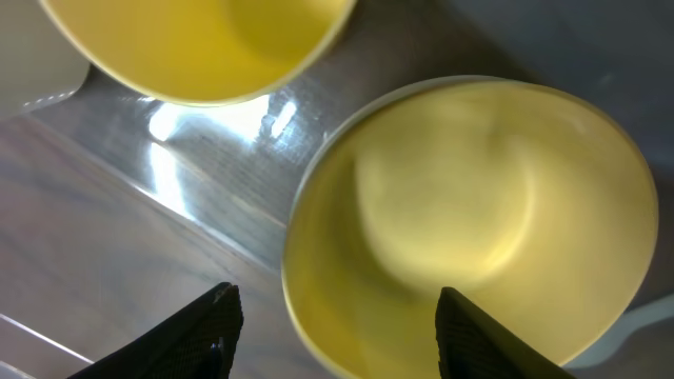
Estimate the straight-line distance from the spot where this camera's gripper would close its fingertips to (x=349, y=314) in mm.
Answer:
56

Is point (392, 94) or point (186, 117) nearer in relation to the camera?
point (392, 94)

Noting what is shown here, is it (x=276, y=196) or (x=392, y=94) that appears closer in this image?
(x=392, y=94)

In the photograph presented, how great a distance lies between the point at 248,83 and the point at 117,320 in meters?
0.204

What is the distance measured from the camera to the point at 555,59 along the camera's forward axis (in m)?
0.151

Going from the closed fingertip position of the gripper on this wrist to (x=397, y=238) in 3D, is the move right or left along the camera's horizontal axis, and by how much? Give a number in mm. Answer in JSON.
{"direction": "right", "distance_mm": 30}

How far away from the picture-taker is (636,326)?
19.8 centimetres

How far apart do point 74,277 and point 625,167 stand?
0.276 metres

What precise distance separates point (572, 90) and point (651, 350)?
0.170 m

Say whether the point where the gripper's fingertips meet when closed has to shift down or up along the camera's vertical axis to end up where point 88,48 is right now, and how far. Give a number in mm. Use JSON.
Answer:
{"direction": "up", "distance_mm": 65}

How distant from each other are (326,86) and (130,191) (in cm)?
12.0

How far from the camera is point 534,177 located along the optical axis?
140 mm

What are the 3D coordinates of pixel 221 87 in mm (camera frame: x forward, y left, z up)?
(86, 28, 25)

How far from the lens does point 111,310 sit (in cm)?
21.3

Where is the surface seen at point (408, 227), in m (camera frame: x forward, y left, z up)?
(0.161, -0.035, -0.019)

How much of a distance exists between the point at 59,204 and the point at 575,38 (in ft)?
0.895

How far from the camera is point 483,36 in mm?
149

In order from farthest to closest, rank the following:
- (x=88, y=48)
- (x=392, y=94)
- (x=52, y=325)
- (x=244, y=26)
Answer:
(x=52, y=325)
(x=244, y=26)
(x=392, y=94)
(x=88, y=48)

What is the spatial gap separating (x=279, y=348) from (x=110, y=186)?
13.9cm

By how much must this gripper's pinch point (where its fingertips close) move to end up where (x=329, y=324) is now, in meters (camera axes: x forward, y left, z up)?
(0.041, 0.002, -0.020)

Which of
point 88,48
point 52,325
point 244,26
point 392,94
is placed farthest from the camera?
point 52,325

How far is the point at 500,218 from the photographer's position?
15.4cm

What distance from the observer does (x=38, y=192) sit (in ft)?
0.615

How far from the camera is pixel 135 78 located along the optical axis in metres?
0.076

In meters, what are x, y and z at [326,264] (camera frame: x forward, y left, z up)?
(0.148, 0.003, -0.033)

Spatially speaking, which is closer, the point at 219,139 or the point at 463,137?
the point at 463,137

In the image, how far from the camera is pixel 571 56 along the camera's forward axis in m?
0.150
